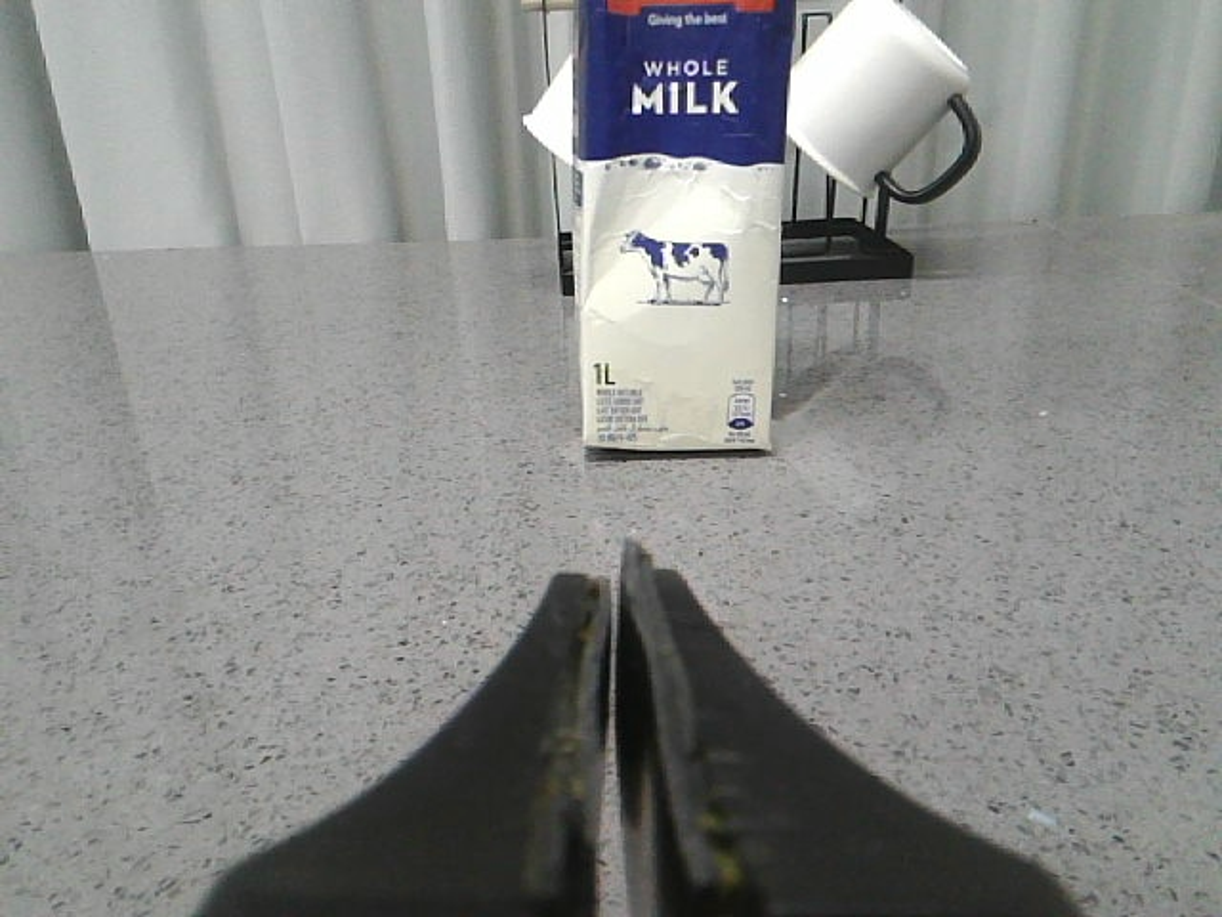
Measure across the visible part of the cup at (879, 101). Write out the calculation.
True span ~ 11.6 cm
Edges: (812, 43), (964, 175)
Span in the image = sqrt((964 - 812)**2 + (175 - 43)**2) = 201 px
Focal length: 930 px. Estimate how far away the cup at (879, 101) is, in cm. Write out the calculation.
Distance = focal length * true span / span in the image = 930 * 11.6 / 201 = 53.7 cm
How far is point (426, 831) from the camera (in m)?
0.06
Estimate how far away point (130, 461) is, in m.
0.38
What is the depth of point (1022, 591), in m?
0.27
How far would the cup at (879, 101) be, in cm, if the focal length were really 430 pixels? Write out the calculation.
Distance = focal length * true span / span in the image = 430 * 11.6 / 201 = 24.8 cm
